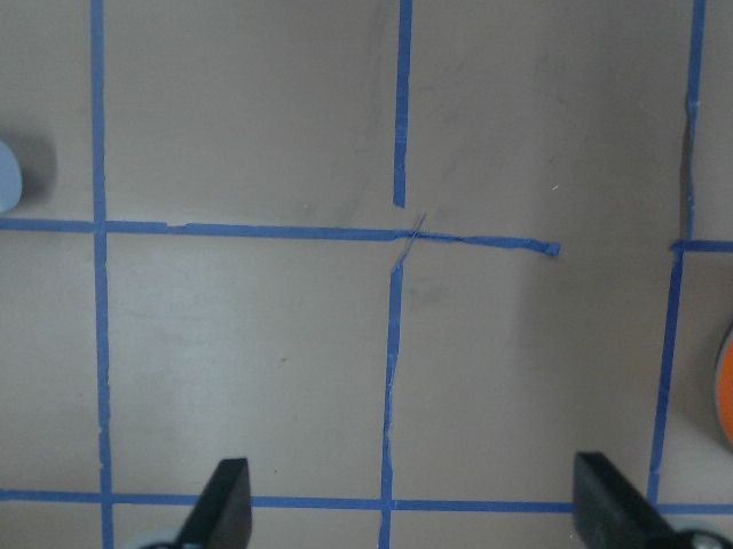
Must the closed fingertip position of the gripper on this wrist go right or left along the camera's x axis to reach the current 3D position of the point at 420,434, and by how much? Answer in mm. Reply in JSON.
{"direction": "right", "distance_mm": 34}

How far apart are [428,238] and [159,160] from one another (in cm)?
23.0

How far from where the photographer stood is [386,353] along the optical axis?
459 millimetres

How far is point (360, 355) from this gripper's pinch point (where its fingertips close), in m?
0.299

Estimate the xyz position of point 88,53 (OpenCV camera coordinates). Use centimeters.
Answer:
(-22.2, -17.6, 42.1)

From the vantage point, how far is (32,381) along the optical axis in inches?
17.85

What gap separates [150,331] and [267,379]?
0.106 m

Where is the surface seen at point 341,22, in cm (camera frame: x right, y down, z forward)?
(-2.2, -20.1, 42.4)

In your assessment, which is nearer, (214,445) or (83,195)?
(83,195)

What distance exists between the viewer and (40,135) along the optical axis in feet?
1.403

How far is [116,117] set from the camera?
1.403 ft

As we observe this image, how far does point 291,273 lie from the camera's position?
44.8cm

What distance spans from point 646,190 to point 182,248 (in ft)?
1.282

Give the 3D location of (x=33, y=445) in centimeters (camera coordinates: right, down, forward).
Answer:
(-29.2, 14.9, 46.1)

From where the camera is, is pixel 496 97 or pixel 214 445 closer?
pixel 496 97

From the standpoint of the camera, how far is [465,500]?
0.478 m

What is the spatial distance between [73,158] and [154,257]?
101mm

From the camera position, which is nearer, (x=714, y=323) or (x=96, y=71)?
(x=96, y=71)

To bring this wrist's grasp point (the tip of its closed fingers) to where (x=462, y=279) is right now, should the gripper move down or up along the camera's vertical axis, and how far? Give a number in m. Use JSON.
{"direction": "up", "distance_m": 0.053}

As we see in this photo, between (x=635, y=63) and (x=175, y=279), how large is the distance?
418mm

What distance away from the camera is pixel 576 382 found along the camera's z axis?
18.37 inches

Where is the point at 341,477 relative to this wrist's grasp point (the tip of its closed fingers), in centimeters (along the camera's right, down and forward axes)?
(-3.6, 12.3, 31.2)

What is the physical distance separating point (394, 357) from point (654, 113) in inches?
11.67

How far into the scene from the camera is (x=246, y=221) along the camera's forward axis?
441 millimetres

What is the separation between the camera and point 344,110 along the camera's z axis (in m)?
0.432
